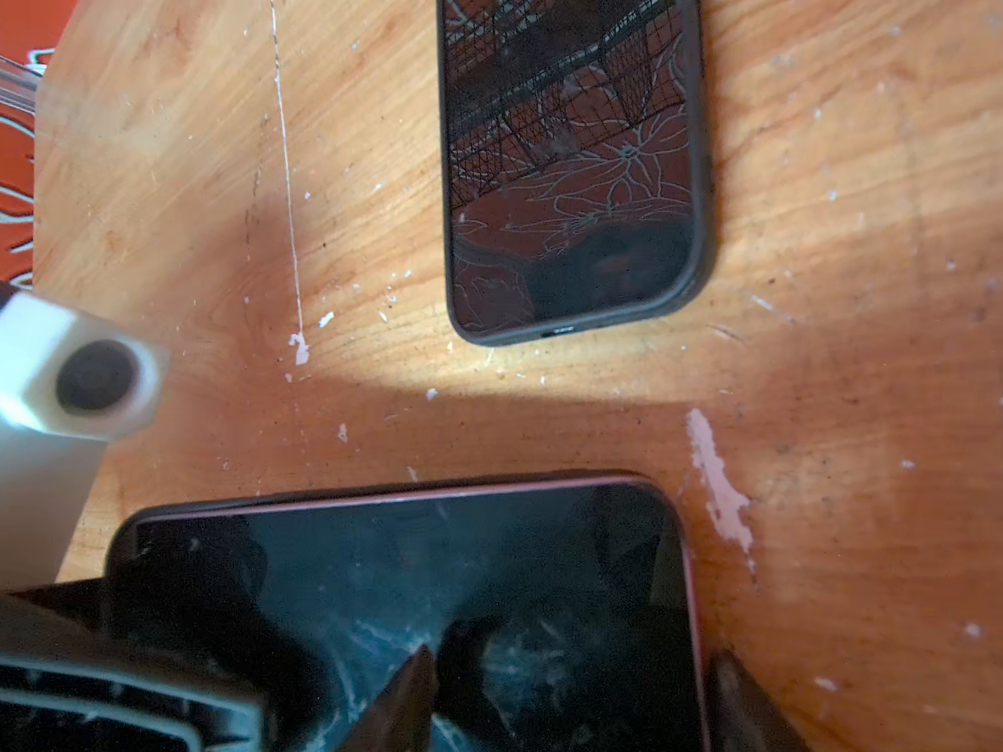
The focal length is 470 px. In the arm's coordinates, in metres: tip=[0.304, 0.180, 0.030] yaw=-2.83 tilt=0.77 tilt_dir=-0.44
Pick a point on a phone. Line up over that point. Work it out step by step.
Phone: at (574, 124)
Going straight down, the gripper lands at: (572, 670)
Offset right in the image ~ -0.005 m
Offset up in the image ~ 0.112 m
Image right, in the arm's axes = (cos(yaw), sin(yaw)) = (cos(-2.83), sin(-2.83)) = (-0.952, -0.307)
Image up, in the arm's axes = (-sin(yaw), cos(yaw)) = (0.307, -0.952)
Move = offset right * image right + offset up * image up = -0.005 * (-0.952, -0.307) + 0.112 * (0.307, -0.952) = (0.039, -0.105) m
Goal = tip + move = (0.304, 0.180) + (0.039, -0.105) = (0.343, 0.075) m
Length of the move = sqrt(0.039**2 + (-0.105)**2) = 0.112 m
Already lined up (within 0.02 m)? 0.112 >= 0.02, so no
